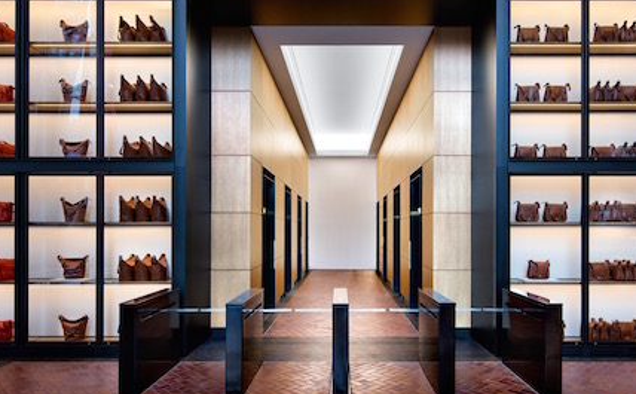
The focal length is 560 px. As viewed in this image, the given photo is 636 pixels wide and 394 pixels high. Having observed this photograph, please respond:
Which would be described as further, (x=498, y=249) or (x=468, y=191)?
(x=468, y=191)

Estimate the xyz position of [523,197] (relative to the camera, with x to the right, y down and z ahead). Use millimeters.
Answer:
(2499, -1, 6721)

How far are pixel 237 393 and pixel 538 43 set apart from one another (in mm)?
5154

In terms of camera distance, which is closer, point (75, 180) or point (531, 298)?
point (531, 298)

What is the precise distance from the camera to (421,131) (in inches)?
364

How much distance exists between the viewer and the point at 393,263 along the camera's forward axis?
1408 centimetres

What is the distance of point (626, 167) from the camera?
6470 mm

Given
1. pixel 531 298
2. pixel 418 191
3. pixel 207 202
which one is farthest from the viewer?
pixel 418 191

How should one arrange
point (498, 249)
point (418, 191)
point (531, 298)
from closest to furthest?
point (531, 298) < point (498, 249) < point (418, 191)

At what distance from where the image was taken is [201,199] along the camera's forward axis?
7.55 metres

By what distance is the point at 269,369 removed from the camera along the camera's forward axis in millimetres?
6131

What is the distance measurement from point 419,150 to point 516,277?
3.30 meters

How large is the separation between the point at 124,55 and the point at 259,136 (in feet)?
8.45

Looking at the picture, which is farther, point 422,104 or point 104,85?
point 422,104

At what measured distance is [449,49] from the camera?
7966 millimetres

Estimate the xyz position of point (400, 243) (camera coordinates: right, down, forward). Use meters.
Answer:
(1.85, 1.02, 12.53)

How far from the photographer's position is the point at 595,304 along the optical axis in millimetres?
6639

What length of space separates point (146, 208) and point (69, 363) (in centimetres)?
188

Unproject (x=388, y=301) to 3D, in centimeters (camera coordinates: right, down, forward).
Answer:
(148, 216, 1176)

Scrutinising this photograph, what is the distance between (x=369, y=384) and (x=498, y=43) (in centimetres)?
414

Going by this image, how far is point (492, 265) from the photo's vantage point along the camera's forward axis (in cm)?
674

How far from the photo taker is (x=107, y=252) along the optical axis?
22.6 ft

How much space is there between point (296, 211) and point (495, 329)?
955 centimetres
